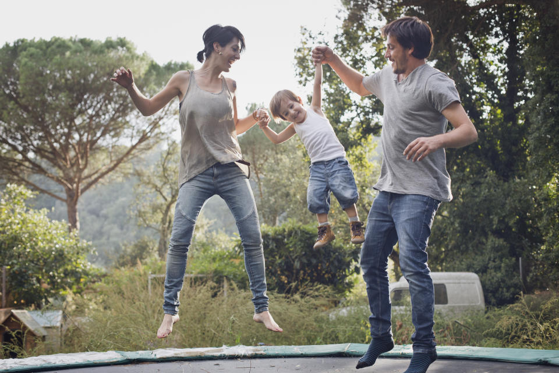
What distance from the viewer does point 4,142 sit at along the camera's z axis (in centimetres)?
1545

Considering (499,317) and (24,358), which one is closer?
(24,358)

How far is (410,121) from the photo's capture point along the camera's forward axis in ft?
7.28

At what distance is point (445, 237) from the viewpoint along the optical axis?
1051 cm

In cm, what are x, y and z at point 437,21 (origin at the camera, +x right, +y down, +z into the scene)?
(282, -295, 927)

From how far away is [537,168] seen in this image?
27.6 ft

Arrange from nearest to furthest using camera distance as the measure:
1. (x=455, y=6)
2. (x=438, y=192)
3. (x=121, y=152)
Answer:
(x=438, y=192) → (x=455, y=6) → (x=121, y=152)

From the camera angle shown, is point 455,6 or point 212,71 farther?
point 455,6

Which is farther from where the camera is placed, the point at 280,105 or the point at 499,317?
the point at 499,317

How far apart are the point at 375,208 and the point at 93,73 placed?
1478 cm

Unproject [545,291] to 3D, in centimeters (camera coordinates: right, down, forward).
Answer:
(452, 178, 880)

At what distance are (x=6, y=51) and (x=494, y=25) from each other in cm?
1363

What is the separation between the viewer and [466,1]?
31.2 ft

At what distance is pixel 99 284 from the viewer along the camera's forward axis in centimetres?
832

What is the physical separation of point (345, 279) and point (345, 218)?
6.68m

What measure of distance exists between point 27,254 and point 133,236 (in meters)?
27.1

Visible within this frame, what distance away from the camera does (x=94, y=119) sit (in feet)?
53.7

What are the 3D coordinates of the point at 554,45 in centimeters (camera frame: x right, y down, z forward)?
(436, -223, 823)

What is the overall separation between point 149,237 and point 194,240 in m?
11.8

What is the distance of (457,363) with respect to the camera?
2906mm

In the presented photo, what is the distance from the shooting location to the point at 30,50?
14969 mm

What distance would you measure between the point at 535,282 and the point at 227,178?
8222mm

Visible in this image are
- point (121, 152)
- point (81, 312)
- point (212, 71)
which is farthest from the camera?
point (121, 152)
